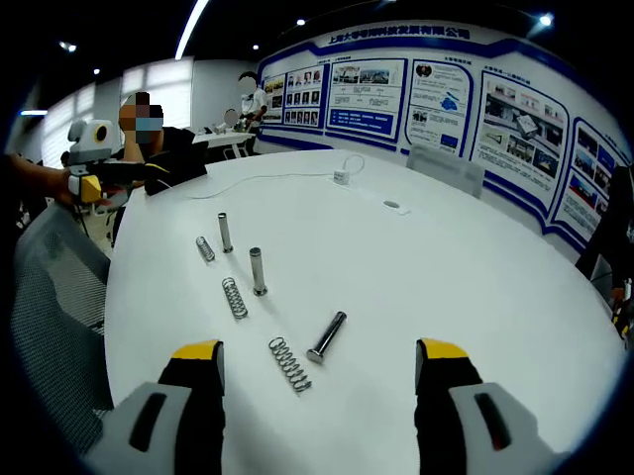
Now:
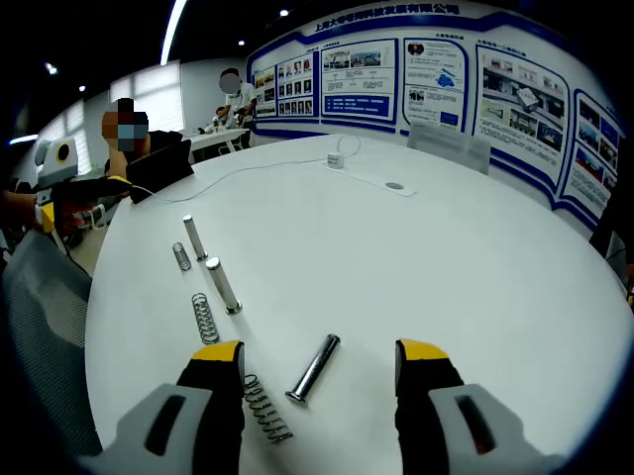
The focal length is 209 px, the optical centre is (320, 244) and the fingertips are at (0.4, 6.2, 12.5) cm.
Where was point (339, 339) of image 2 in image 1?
[345, 315]
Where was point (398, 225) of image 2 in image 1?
[394, 238]
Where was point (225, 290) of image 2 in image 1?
[258, 274]
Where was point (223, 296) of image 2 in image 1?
[255, 279]
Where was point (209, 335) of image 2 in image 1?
[239, 311]
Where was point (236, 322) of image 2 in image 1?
[263, 301]
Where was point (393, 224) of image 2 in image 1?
[390, 237]
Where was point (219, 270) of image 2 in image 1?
[259, 258]
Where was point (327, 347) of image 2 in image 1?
[338, 320]
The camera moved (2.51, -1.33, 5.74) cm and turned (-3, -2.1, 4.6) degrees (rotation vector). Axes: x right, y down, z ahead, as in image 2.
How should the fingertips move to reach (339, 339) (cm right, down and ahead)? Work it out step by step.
Match in image 1: (345, 315)
Lens distortion: too large to triangulate
Depth by eye ≈ 14.3 cm
Right of the camera ≈ 1.4 cm
Down from the camera ≈ 7.1 cm
Offset = (right, down, depth) - fingertips = (1.4, 7.1, 14.3) - (0.4, 6.2, 12.5) = (1.0, 0.9, 1.8) cm
Between the fingers? no
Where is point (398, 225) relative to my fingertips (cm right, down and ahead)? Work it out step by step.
Match in image 1: (394, 238)
Lens distortion: small
With the camera's turn undone = (394, 238) rotated by (3, 2.1, -4.6) degrees = (402, 221)
Shift in x = 402 - 398 = 4 px, too small to triangulate
Depth by eye ≈ 29.1 cm
Right of the camera ≈ 11.5 cm
Down from the camera ≈ -2.9 cm
Offset = (right, down, depth) - fingertips = (11.5, -2.9, 29.1) - (0.4, 6.2, 12.5) = (11.1, -9.1, 16.6) cm
Between the fingers? no
